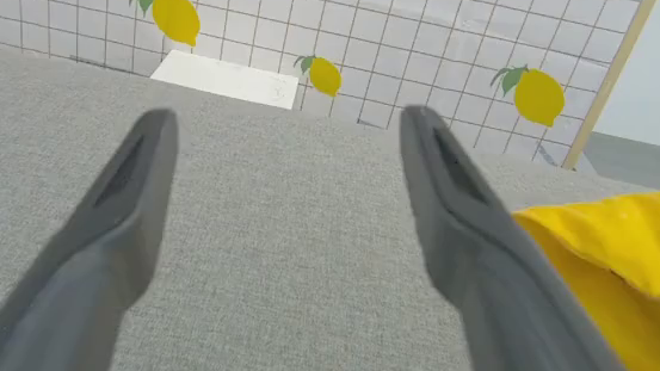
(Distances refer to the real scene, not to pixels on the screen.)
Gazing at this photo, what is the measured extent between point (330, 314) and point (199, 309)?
2.32 inches

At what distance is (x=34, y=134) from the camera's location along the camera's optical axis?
13.36 inches

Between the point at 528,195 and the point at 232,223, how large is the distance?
209 millimetres

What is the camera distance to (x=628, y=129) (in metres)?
1.196

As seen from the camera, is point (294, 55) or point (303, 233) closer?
point (303, 233)

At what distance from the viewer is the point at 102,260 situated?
77 millimetres

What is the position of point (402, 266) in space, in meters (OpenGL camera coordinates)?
(0.036, -0.040, -0.318)

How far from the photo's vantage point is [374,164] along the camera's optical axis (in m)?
0.399

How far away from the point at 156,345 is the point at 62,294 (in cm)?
18.5

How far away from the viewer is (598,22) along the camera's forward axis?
2.884 feet

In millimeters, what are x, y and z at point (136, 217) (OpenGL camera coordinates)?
(-28, -5, -85)

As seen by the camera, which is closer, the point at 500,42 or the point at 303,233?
the point at 303,233

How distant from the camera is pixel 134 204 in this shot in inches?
3.37

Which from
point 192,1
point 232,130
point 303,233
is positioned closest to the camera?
point 303,233

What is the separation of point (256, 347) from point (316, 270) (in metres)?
0.058

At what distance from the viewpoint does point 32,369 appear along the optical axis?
0.207ft

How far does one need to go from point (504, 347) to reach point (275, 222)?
0.827 feet

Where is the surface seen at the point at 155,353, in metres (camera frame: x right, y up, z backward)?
(-0.070, -0.067, -0.241)

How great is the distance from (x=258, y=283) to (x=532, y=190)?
0.736 feet

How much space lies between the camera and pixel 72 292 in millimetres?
72

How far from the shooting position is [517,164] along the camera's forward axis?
0.455 meters

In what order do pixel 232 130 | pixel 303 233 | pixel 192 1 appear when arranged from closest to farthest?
pixel 303 233 < pixel 232 130 < pixel 192 1
